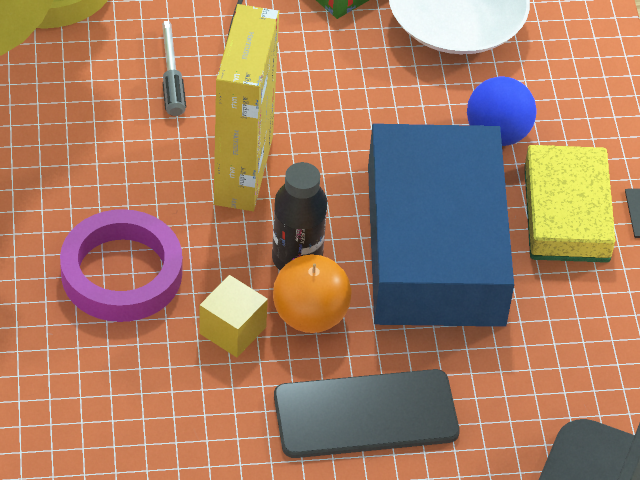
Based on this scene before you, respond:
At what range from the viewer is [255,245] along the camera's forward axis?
2.01 meters

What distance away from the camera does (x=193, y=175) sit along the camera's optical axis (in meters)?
2.06

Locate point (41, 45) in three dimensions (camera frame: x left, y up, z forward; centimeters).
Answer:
(26.7, 18.7, 214.9)

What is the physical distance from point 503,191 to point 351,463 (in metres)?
0.29

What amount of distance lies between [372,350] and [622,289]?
0.24 metres

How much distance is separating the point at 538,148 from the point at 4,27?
51.1cm

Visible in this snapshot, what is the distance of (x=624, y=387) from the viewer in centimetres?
193.4

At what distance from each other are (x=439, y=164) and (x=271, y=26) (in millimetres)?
197

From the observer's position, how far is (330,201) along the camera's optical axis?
6.714 ft

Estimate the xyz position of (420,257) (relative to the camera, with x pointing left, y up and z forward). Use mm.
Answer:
(-87, -15, 1933)

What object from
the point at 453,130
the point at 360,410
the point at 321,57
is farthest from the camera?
the point at 321,57

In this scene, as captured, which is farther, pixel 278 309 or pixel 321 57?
pixel 321 57

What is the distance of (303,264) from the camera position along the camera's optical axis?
1.92 m

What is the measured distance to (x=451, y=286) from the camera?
1920 mm

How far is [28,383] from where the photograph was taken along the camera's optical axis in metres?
1.91

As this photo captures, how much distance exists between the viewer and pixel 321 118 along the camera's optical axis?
2109mm

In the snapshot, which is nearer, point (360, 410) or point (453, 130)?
point (360, 410)
